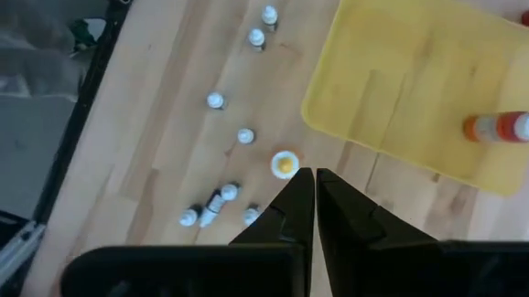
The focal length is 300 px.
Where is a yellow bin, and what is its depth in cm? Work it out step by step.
Position in the image: (430, 62)
Opposite edges: (406, 160), (463, 4)
Span in the image = sqrt((463 - 406)^2 + (160 - 4)^2) = 166 px
True span ≈ 22.1 cm
Distance = focal length * true span / span in the image = 300 * 22.1 / 166 = 39.9 cm
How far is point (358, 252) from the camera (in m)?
0.065
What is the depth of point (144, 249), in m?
0.035
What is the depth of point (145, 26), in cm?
37.7
